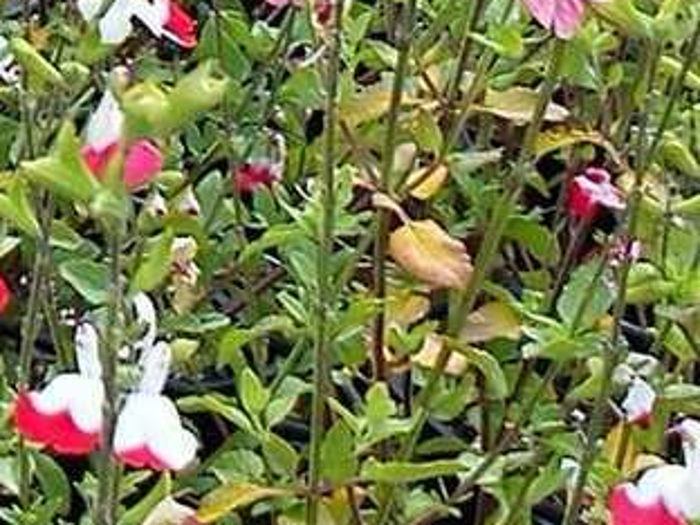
What depth would a depth sensor at the camera report for the red and white flower at 153,411? Reply in plain English.
The red and white flower at 153,411 appears at a camera distance of 645 mm.
What distance separates the spot at pixel 503,472 from the camera? Reply in plain English.
Looking through the camera, the spot at pixel 503,472 is about 788 mm away.
Give me the range from the camera to the spot at pixel 496,472. Reply in plain English.
The spot at pixel 496,472 has a depth from the camera of 775 mm.
The spot at pixel 223,250: less than 1400 mm from camera?
yes
How far are the spot at pixel 223,250 and the red and white flower at 153,411 from each other? Reply in plain English.
The estimated distance from the red and white flower at 153,411 to the spot at pixel 223,250 is 218 mm.
